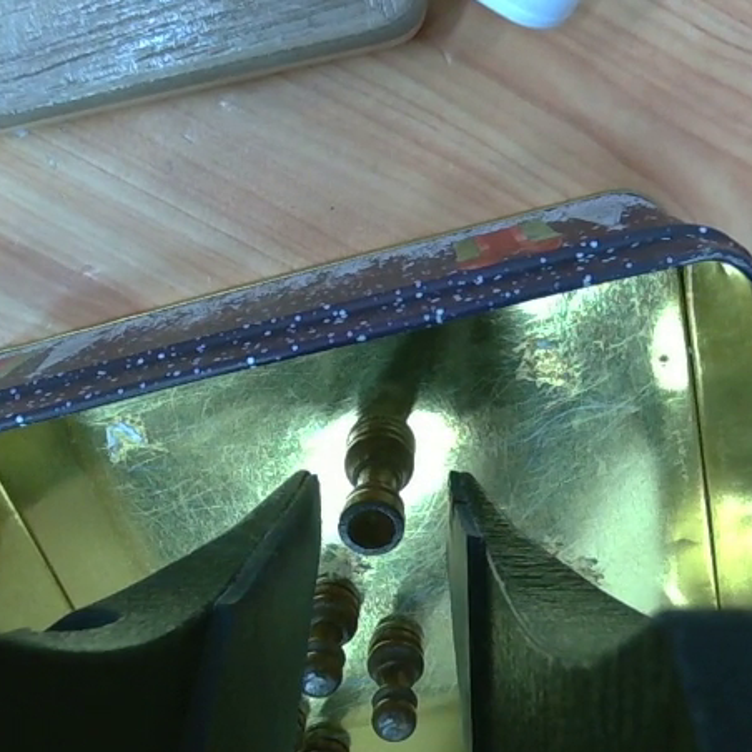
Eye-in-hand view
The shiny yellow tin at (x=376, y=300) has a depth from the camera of 5 inches.
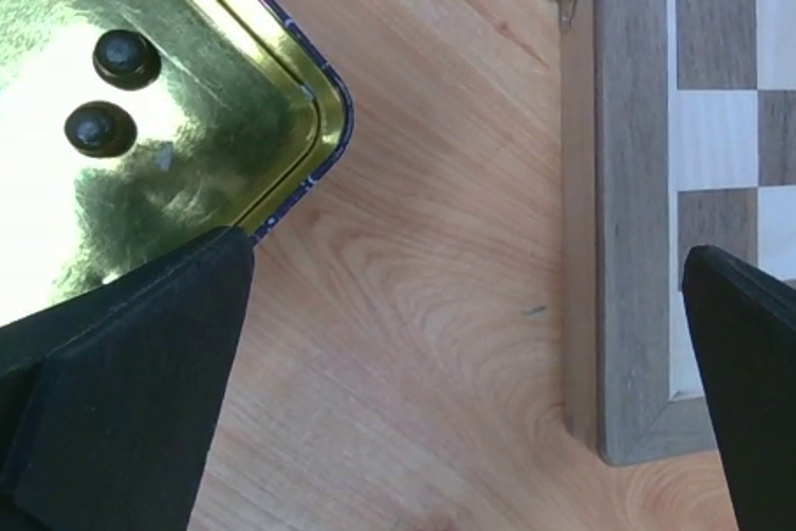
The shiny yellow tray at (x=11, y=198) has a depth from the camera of 7 inches.
